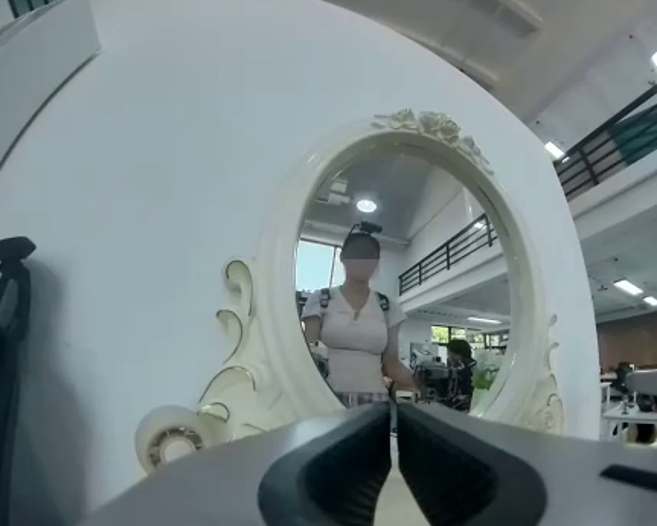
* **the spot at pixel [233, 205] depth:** 0.34 metres
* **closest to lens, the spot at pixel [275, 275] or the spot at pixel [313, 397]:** the spot at pixel [313, 397]
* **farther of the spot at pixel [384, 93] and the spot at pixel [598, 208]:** the spot at pixel [598, 208]
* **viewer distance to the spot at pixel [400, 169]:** 0.46 metres
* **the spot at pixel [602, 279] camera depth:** 2.22 metres
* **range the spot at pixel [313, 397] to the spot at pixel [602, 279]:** 5.13 metres
